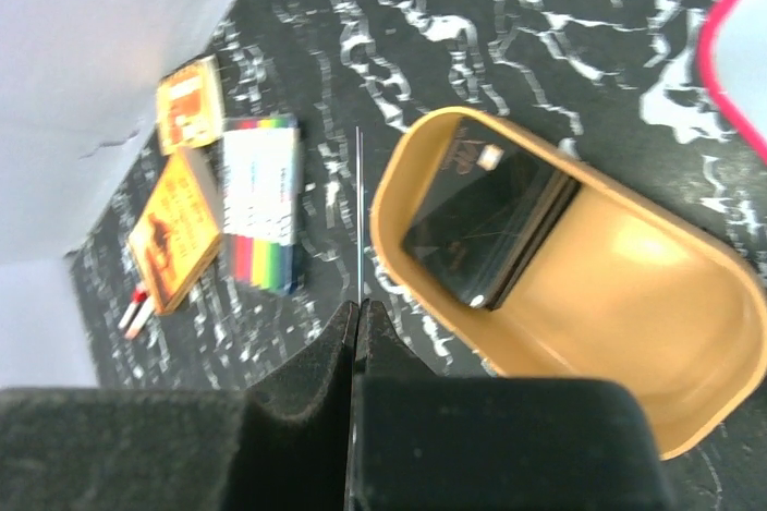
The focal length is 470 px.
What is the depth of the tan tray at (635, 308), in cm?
20.8
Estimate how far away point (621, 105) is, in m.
0.22
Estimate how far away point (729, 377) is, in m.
0.19
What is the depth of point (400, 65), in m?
0.31
